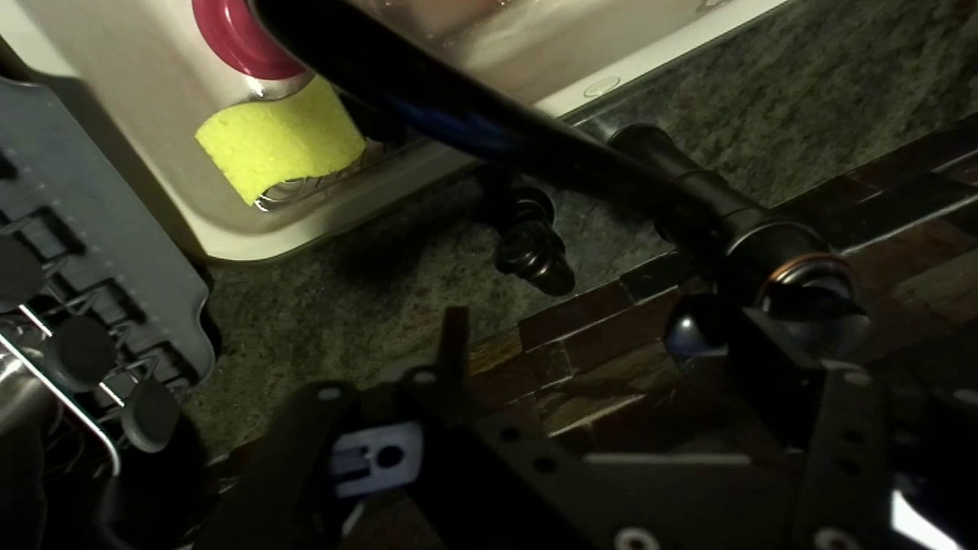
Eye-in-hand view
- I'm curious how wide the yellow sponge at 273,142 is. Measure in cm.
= 6.4
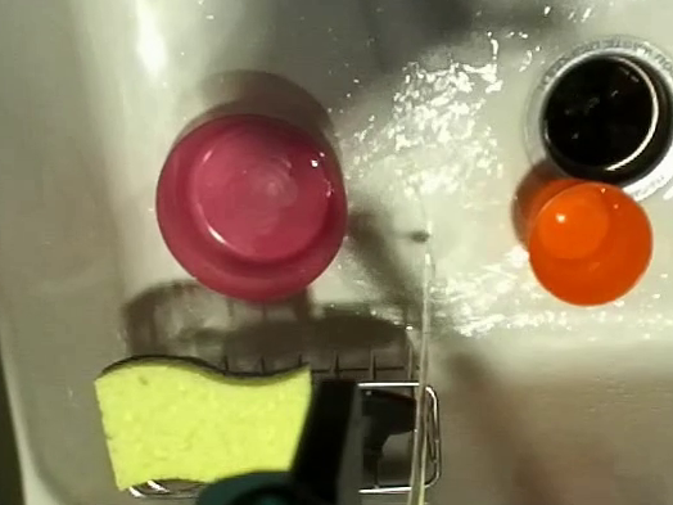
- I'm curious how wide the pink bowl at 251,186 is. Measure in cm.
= 12.2
